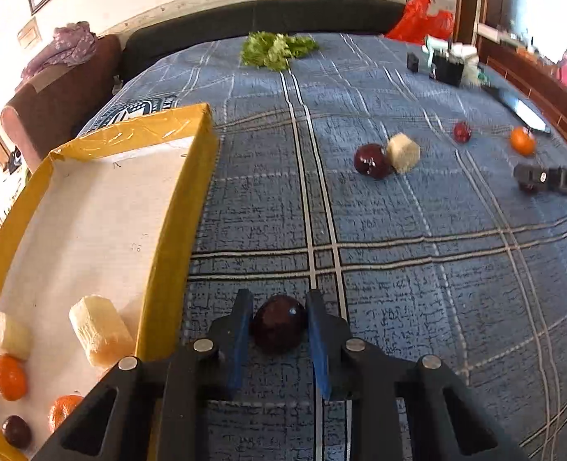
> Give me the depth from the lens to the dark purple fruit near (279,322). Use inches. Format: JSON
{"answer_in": 4.2}
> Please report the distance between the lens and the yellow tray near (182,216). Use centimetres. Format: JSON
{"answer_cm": 13.7}
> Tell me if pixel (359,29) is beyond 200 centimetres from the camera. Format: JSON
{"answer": false}
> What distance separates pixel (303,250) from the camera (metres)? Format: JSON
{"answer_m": 0.152}
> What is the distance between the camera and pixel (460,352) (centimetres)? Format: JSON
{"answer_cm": 10.3}
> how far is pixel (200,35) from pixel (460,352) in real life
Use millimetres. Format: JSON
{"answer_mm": 1610}
